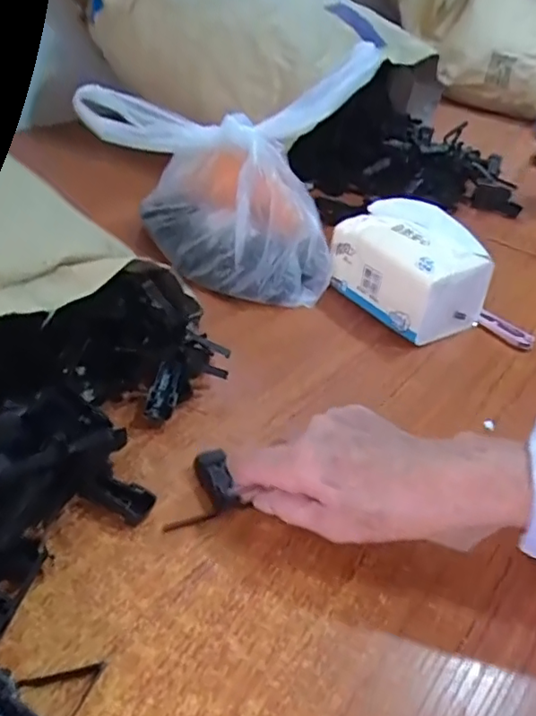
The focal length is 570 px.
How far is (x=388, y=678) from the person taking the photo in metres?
0.29

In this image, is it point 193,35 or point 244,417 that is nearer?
point 244,417

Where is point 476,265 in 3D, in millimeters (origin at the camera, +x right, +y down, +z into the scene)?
(184, -82, 504)

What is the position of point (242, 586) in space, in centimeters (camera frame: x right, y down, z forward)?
(-1.4, 12.9, 32.1)

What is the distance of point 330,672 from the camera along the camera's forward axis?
0.950 feet

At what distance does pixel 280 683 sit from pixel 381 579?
0.08 meters

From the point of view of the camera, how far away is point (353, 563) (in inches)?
13.34

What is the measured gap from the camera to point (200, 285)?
56.8 cm

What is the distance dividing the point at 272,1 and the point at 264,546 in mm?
808

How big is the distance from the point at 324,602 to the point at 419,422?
0.589 ft

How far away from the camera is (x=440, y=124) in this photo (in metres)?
1.36

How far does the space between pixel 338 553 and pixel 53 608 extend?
0.16m

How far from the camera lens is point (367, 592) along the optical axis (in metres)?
0.32

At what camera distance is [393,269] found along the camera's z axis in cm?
50.7

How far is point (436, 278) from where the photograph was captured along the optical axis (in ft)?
1.59

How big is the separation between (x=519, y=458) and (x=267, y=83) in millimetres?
574

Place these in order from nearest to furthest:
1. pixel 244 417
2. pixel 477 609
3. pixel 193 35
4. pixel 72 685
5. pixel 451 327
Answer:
pixel 72 685
pixel 477 609
pixel 244 417
pixel 451 327
pixel 193 35

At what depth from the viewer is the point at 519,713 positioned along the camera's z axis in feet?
0.92

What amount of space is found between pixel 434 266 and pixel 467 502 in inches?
9.86

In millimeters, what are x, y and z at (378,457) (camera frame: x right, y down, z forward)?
(60, 54, 310)

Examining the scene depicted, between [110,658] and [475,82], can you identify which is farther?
[475,82]

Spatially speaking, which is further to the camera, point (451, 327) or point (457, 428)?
point (451, 327)

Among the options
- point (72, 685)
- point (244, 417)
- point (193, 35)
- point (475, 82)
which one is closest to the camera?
point (72, 685)
